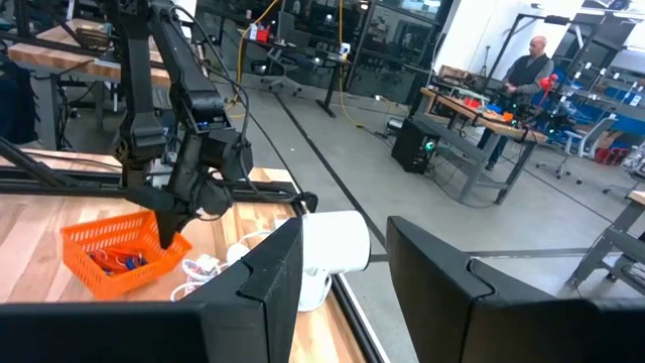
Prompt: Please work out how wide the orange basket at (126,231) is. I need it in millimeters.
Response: Around 118 mm.

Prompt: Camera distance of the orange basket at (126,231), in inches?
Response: Around 21.6 in.

